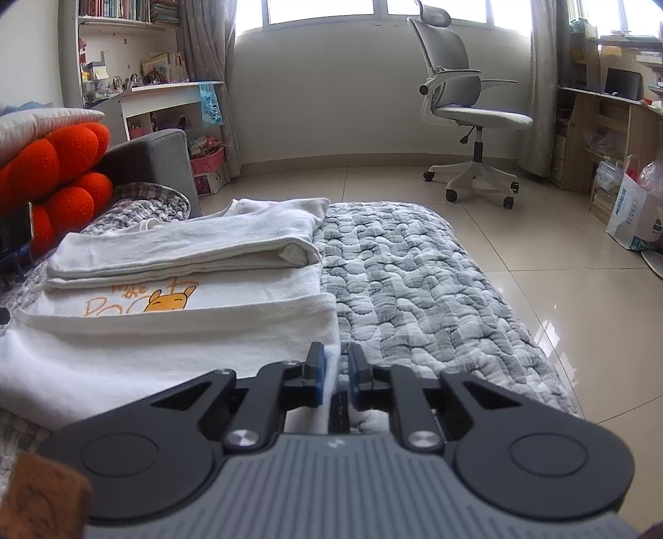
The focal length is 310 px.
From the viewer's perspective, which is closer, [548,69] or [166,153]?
[166,153]

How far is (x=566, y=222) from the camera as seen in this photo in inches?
47.27

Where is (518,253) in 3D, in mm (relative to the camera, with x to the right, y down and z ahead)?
(694, -82, 1005)

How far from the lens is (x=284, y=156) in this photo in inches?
80.56

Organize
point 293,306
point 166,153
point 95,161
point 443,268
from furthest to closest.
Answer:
1. point 166,153
2. point 95,161
3. point 443,268
4. point 293,306

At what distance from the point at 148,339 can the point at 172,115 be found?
6.579 ft

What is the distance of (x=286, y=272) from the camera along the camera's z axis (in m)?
0.250

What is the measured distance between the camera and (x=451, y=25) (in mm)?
1401

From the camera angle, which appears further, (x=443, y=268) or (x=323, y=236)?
(x=323, y=236)

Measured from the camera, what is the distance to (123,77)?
1.230m

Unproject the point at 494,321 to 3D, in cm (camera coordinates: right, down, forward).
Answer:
(11.5, 3.3, 19.7)

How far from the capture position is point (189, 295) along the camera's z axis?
24.0 centimetres

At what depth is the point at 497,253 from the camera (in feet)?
3.303

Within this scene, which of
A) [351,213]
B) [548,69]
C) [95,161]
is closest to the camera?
[351,213]

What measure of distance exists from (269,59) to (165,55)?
70.3cm

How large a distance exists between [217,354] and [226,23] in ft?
7.159

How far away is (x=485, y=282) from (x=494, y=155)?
212.1cm

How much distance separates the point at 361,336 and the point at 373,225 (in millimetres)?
160

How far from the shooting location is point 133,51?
1.237 meters

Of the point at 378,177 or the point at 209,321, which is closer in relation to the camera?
the point at 209,321

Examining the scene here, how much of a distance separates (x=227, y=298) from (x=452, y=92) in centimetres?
161.5

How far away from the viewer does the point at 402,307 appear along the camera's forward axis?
0.704ft

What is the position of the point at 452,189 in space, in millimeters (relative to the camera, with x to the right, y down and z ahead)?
(582, -420, 1390)
